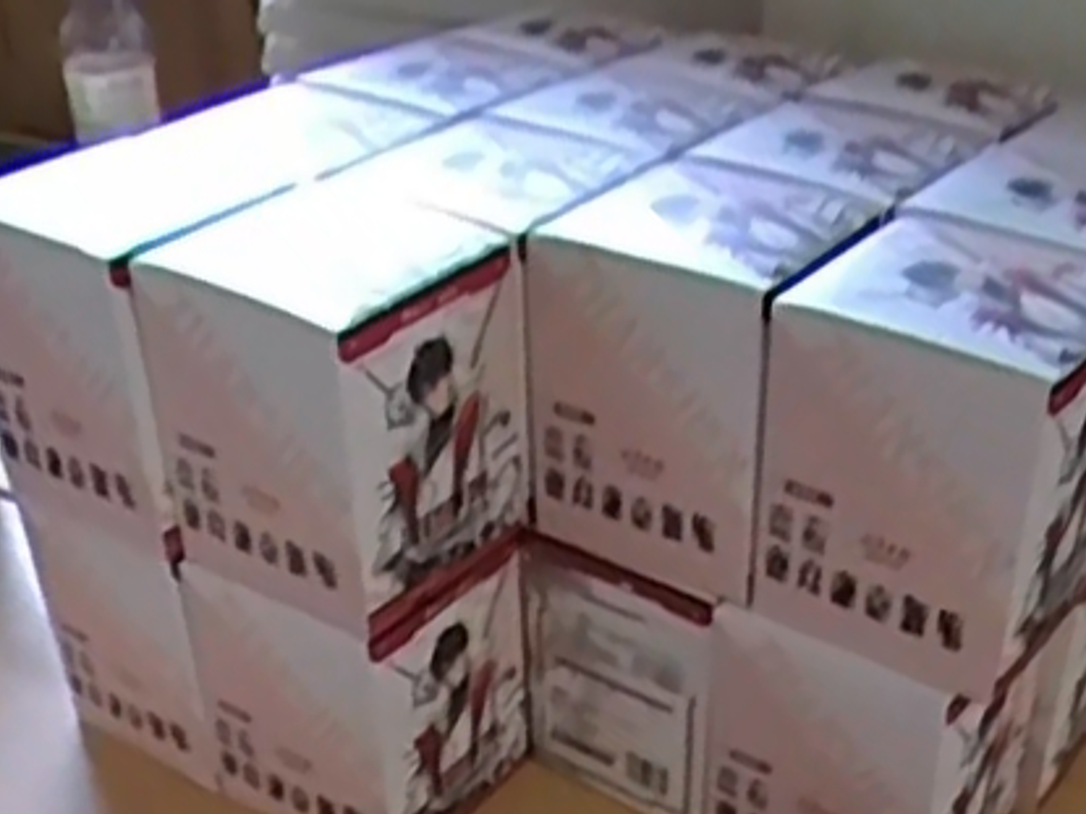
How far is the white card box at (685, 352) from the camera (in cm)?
50.4
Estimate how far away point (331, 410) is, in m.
0.45
